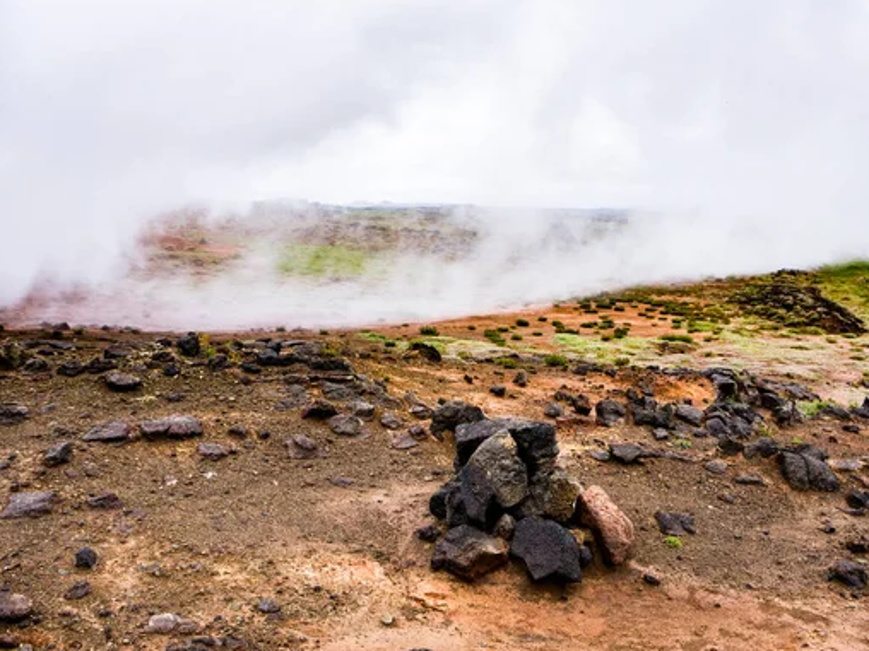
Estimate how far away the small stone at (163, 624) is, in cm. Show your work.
Edge pixels: (146, 623), (180, 623)
Real span ≈ 32.7 cm
Span in pixels = 180 - 146 = 34 px
Focal length ≈ 660 px
Distance = focal length * real span / span in pixels = 660 * 32.7 / 34 = 634.8 cm
